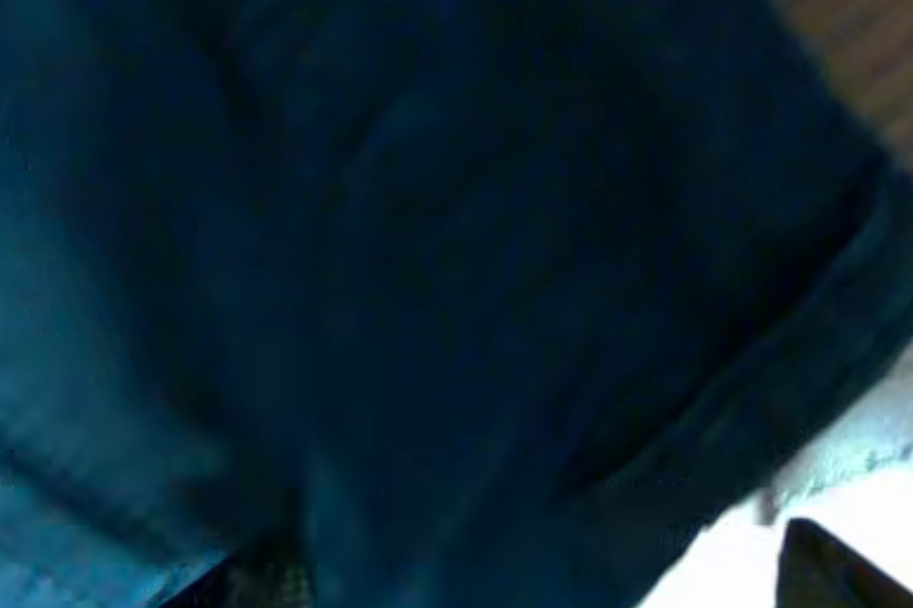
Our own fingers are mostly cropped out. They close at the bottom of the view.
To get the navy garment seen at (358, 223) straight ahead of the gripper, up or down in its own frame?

Up

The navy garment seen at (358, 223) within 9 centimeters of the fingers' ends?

Yes

